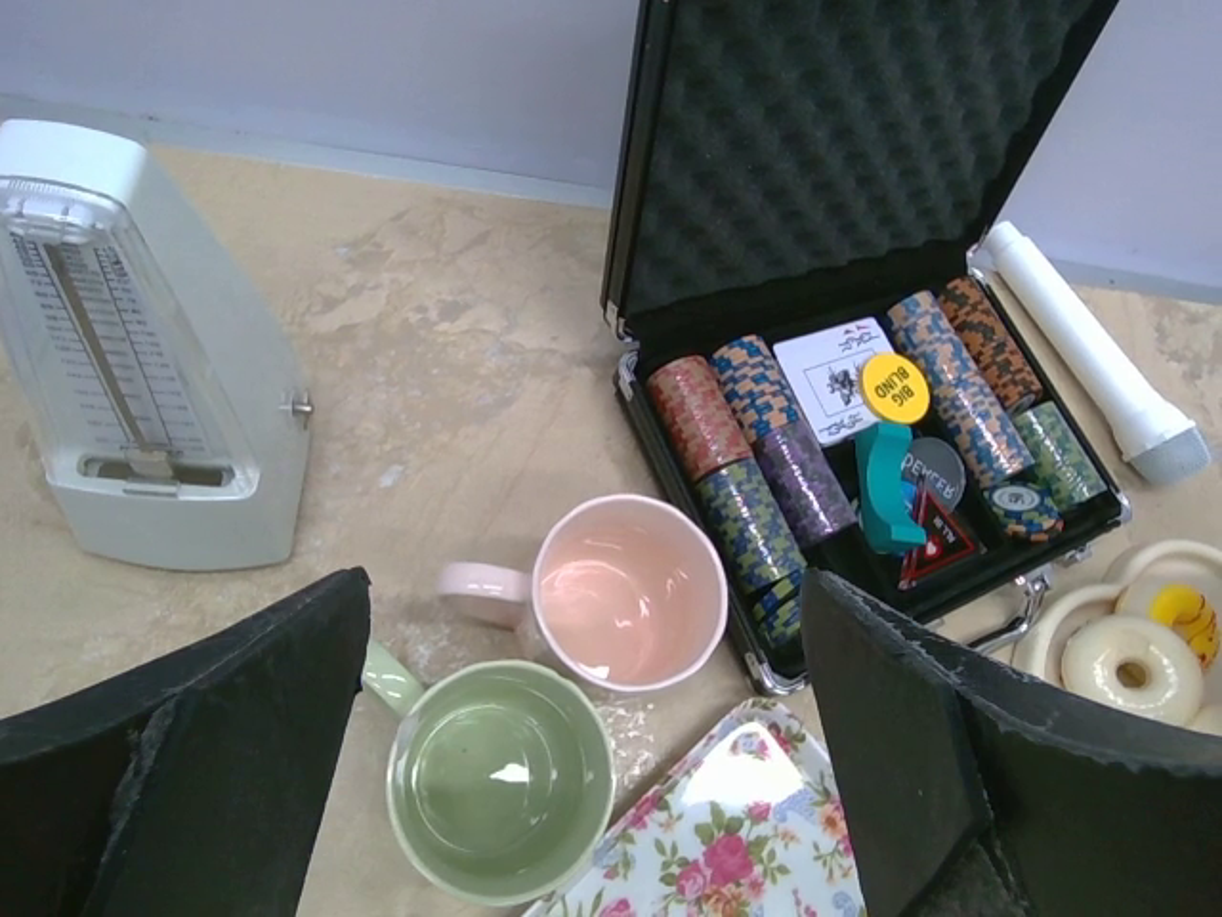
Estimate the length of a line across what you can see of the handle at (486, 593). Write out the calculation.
Physical span ≈ 3.8 cm
Opposite edges: (438, 581), (525, 603)
Span in pixels = sqrt((525 - 438)^2 + (603 - 581)^2) = 90 px
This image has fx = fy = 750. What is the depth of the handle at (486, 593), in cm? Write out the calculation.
Depth = focal length * physical span / span in pixels = 750 * 3.8 / 90 = 31.7 cm
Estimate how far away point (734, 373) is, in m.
0.44
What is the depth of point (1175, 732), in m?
0.07
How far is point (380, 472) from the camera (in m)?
0.40
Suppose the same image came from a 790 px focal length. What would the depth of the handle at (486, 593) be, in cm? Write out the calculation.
Depth = focal length * physical span / span in pixels = 790 * 3.8 / 90 = 33.4 cm
